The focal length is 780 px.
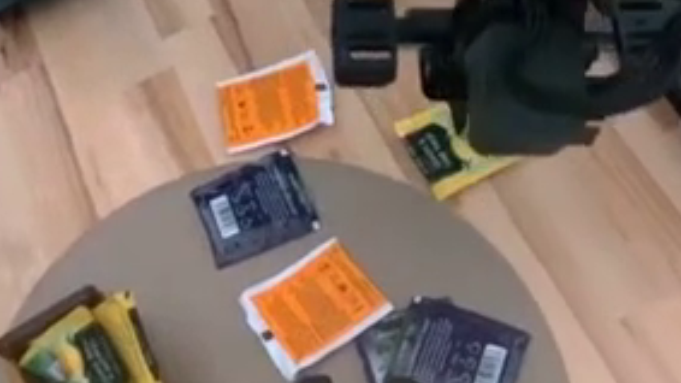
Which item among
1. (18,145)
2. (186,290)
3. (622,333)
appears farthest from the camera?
(18,145)

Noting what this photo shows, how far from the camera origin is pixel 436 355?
470mm

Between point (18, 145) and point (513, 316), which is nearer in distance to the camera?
point (513, 316)

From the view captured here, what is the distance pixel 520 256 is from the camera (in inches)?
19.84

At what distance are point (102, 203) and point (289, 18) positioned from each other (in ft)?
0.663

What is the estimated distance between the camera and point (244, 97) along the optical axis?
0.582 meters

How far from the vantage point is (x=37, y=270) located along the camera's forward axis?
0.538 meters

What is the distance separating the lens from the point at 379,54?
0.412 meters

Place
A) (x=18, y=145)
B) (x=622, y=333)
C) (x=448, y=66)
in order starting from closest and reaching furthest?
(x=448, y=66) → (x=622, y=333) → (x=18, y=145)

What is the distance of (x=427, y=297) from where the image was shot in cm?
49.3

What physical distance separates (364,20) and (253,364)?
220mm

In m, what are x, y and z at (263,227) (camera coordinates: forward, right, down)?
(0.528, -0.053, 0.025)

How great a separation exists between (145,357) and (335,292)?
13.3 cm

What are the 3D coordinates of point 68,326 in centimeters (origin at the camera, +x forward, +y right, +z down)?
(43.9, -15.9, 7.8)

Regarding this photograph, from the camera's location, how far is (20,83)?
61.9cm

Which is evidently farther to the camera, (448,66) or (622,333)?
(622,333)

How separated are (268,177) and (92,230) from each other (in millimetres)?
131

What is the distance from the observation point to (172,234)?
21.16 inches

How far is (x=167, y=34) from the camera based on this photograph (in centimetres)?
62.2

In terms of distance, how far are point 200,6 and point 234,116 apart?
113mm

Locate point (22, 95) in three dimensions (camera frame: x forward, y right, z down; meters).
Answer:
(0.612, -0.252, -0.076)

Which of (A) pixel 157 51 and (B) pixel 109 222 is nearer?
(B) pixel 109 222

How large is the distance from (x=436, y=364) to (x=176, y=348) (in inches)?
6.62
